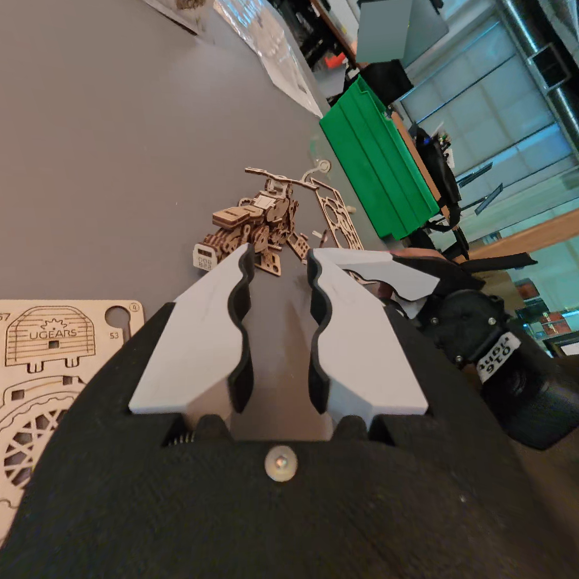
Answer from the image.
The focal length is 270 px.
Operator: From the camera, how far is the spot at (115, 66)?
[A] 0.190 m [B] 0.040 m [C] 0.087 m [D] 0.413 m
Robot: A
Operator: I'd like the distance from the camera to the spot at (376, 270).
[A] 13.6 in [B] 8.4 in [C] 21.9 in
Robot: B
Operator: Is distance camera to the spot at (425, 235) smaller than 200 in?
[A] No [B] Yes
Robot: B
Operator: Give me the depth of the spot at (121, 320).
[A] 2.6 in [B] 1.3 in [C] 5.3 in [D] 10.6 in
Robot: C
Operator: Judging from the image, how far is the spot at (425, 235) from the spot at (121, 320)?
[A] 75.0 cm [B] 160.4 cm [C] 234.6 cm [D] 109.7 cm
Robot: C
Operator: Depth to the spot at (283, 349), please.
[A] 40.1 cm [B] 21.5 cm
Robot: B
